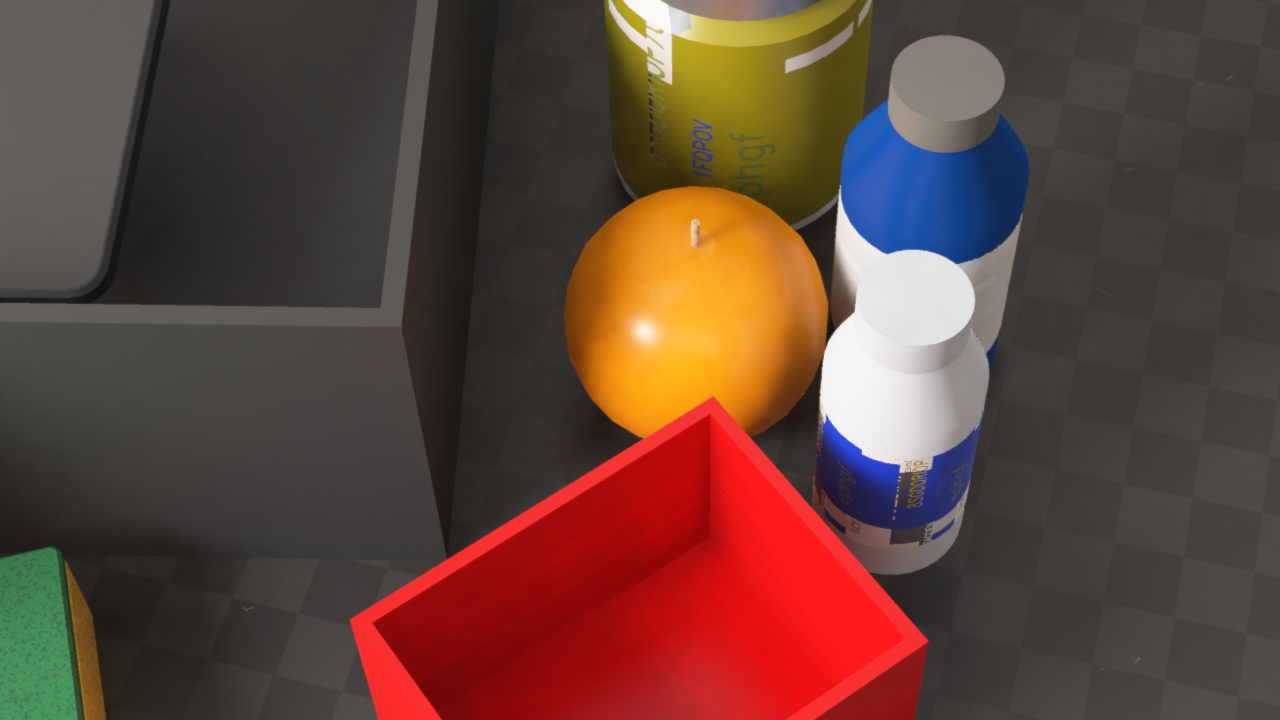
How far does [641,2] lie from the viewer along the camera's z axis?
63.6 centimetres

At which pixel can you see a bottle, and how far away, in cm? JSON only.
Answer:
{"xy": [935, 178], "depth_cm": 59.8}

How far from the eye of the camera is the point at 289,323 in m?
0.552

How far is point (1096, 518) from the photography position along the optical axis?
25.70 inches

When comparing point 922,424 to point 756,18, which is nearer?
point 922,424

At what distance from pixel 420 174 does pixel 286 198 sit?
0.153 m

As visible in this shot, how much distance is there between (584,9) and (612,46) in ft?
0.347

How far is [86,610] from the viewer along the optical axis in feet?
2.072

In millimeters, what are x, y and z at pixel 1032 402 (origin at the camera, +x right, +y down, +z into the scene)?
(119, 13, 676)

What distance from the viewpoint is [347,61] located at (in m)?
0.755

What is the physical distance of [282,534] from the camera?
2.099 ft

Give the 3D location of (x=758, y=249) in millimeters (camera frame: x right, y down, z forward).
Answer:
(33, -31, 625)

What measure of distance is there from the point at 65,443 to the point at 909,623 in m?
0.231

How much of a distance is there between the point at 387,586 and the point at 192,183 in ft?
0.541

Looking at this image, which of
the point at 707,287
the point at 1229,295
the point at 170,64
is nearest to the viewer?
the point at 707,287

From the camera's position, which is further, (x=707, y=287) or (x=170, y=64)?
(x=170, y=64)

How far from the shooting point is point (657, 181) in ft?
2.276

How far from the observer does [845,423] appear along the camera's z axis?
59.0 cm
